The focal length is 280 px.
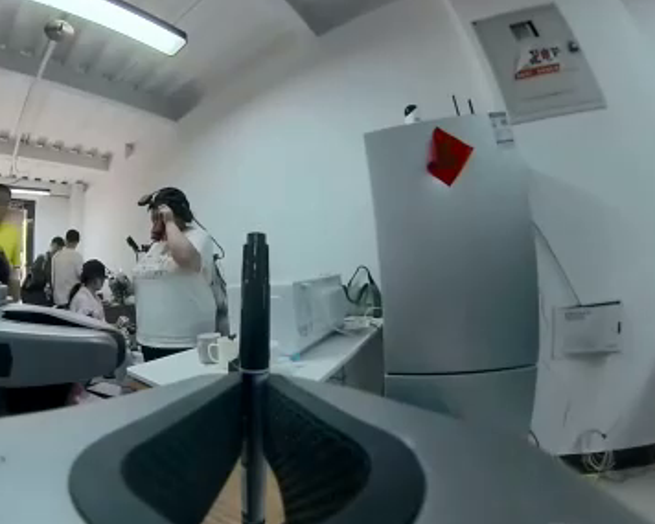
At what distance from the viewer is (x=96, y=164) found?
2942 mm

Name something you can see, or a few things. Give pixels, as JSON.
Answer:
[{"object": "slim black marker", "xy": [252, 370]}]

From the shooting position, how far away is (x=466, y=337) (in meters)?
0.892

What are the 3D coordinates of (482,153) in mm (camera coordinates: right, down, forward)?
(525, -340, 858)

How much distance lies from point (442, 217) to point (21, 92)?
3.534 meters

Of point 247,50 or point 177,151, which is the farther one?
point 177,151

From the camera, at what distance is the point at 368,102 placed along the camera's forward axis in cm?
160.4

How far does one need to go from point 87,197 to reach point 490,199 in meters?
5.493

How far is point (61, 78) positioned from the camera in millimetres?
1309

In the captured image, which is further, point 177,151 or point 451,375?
point 177,151

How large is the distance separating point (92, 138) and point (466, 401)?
4.267 meters

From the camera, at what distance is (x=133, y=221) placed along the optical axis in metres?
2.820

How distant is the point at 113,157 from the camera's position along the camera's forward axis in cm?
309.3

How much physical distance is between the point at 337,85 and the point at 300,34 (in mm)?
507

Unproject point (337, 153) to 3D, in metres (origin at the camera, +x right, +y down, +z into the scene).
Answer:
(0.083, -0.689, 1.716)

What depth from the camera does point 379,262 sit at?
94.8 cm

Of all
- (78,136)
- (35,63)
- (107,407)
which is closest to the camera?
(107,407)

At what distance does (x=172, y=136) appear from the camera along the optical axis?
8.015 feet
